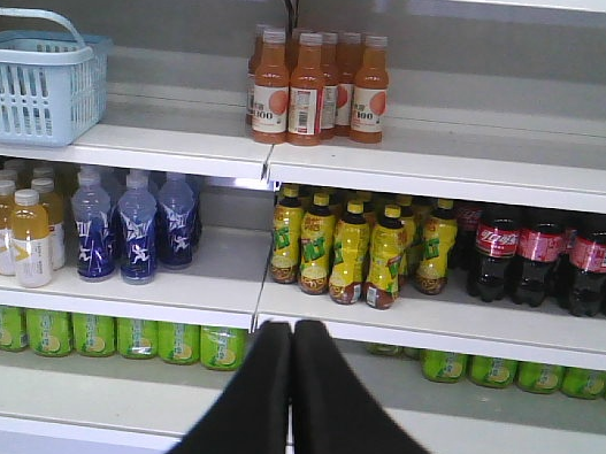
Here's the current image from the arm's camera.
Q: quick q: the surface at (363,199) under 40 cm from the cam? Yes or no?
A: no
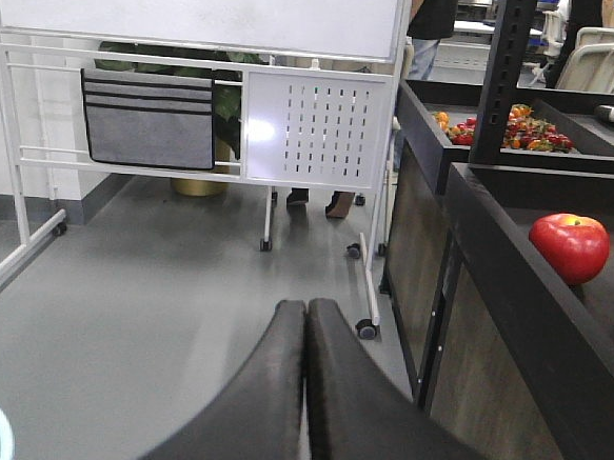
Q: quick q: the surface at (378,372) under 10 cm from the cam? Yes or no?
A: yes
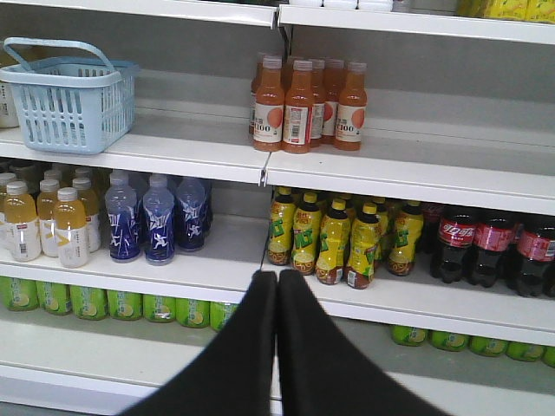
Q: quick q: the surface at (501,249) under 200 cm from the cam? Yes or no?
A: yes
